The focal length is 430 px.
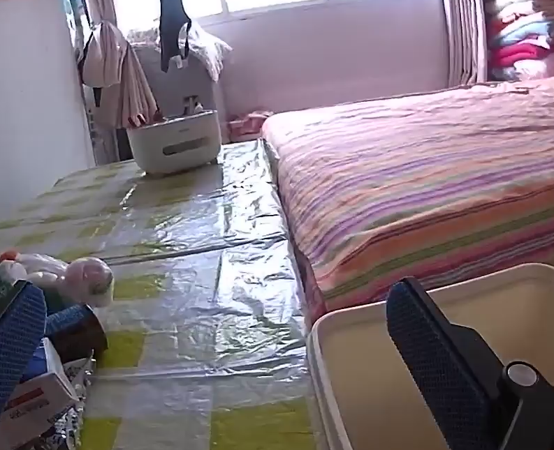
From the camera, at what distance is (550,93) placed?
1226mm

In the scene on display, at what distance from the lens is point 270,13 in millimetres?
2667

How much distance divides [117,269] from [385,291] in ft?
0.970

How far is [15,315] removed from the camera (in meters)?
0.089

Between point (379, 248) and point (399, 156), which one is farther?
point (399, 156)

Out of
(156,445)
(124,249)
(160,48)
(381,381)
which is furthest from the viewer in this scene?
(160,48)

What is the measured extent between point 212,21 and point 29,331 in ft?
9.583

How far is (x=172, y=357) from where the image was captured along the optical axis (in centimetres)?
29.8

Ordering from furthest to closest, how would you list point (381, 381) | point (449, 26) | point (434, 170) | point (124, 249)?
point (449, 26) > point (434, 170) > point (124, 249) > point (381, 381)

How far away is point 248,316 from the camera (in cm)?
34.3

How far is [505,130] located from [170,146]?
0.719 meters

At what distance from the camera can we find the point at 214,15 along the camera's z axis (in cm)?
262.7

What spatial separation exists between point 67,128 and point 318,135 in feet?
3.475

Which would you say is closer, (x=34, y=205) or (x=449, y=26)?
(x=34, y=205)

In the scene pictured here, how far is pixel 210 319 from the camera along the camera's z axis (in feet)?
1.132

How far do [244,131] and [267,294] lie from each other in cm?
224.2

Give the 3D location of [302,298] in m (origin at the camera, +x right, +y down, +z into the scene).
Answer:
(0.023, 0.063, 0.364)

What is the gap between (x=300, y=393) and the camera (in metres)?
0.248

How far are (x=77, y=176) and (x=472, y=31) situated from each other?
268.0cm

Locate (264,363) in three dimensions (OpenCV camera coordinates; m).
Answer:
(-0.006, 0.094, 0.281)

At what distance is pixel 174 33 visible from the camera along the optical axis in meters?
1.994

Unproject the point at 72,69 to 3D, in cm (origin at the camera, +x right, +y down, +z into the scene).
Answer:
(-88.6, -67.0, 163.5)
